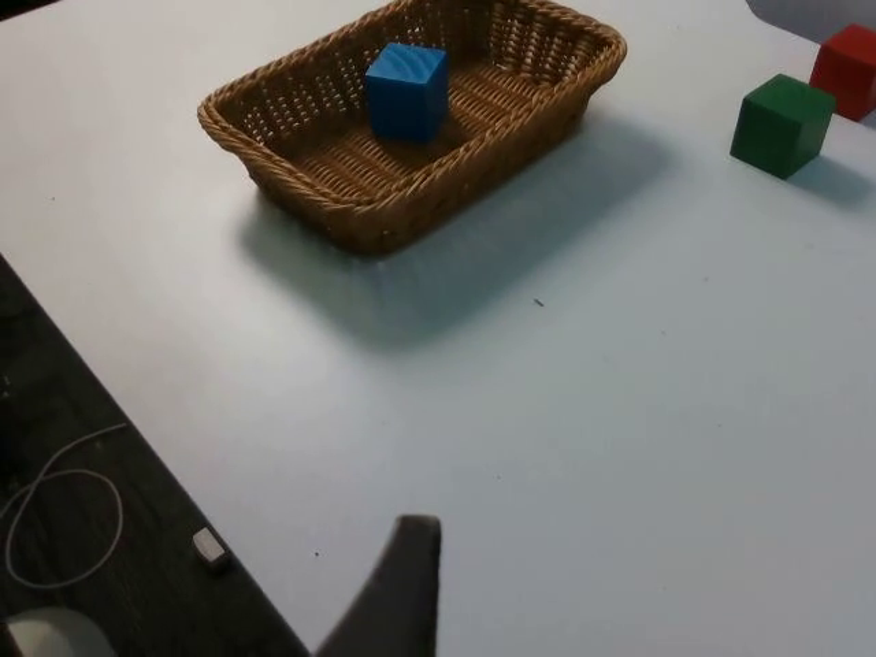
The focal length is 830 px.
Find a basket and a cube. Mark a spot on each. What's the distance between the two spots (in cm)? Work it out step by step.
Basket: at (344, 211), depth ≈ 52.7 cm
Cube: at (407, 92), depth ≈ 63.3 cm
Gap across the image ≈ 11.4 cm
Depth gap = 63.3 − 52.7 = 10.6 cm
Distance = √(gap across the image² + depth gap²) = √(11.4² + 10.6²) = 15.6 cm
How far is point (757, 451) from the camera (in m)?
0.47
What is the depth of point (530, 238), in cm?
60.0
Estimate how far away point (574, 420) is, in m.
0.49
